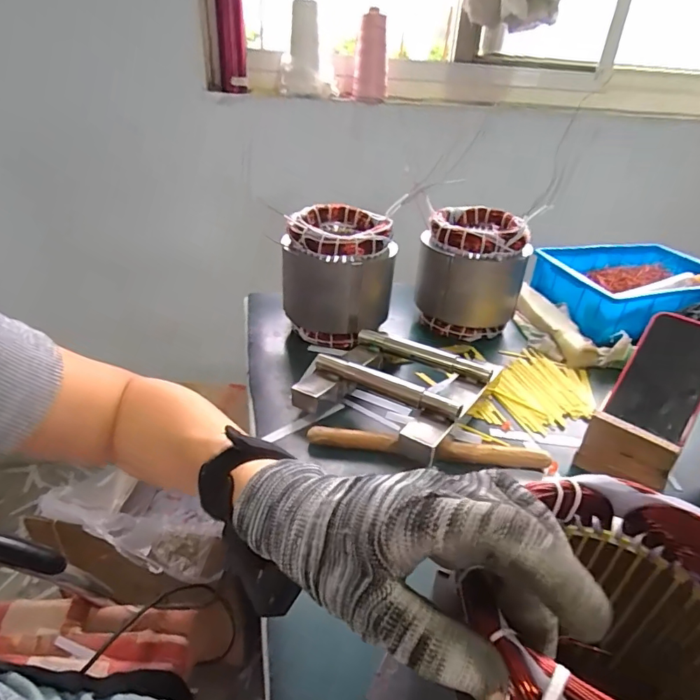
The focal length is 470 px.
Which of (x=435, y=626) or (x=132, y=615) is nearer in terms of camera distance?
(x=435, y=626)

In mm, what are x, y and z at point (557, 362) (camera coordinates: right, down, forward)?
(294, 19, 667)

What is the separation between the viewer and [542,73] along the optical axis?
1159 millimetres

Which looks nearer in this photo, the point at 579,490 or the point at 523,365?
the point at 579,490

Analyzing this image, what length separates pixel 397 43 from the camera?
132.1 cm

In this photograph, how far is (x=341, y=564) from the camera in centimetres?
19.0

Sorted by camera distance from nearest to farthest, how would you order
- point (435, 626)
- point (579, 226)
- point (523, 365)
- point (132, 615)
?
point (435, 626), point (132, 615), point (523, 365), point (579, 226)

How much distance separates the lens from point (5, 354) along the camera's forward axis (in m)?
0.272

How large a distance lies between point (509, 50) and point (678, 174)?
2.195 ft

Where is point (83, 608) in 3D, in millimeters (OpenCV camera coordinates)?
(-321, 312, 558)

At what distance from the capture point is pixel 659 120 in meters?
1.281

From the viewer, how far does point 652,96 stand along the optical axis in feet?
4.213

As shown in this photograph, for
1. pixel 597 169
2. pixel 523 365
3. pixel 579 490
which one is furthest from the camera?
pixel 597 169

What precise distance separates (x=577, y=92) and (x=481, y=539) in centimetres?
137.6

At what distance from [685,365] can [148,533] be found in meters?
0.795

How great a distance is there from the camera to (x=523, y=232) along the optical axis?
2.110 feet

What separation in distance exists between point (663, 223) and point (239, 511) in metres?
1.775

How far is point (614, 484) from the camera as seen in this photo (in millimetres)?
240

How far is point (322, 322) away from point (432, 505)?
517 millimetres

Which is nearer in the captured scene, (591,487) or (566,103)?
(591,487)

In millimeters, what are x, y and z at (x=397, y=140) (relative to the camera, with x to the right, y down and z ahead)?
(103, -454, 1038)

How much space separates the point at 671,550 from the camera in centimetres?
23.0

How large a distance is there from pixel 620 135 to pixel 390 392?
1249mm
